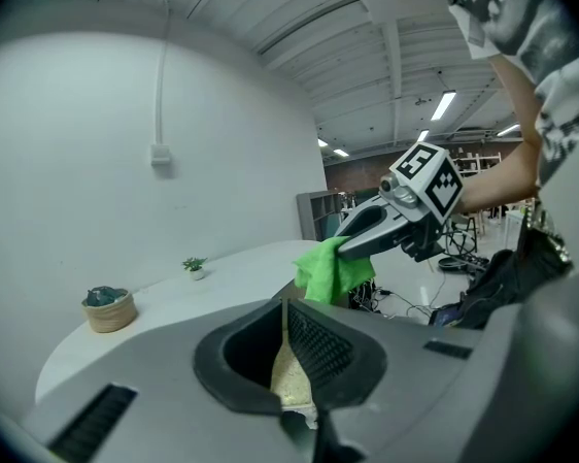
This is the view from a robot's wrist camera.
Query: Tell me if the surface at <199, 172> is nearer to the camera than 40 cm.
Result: no
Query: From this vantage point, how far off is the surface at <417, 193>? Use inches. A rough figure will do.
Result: 6 in or so.
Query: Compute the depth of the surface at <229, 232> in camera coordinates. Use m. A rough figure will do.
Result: About 0.90 m from the camera.
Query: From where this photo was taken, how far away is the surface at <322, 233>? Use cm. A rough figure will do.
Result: Roughly 168 cm from the viewpoint.
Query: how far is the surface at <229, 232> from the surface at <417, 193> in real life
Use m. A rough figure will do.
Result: Close to 0.91 m.
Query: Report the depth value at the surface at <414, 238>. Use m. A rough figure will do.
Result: 0.18 m from the camera.
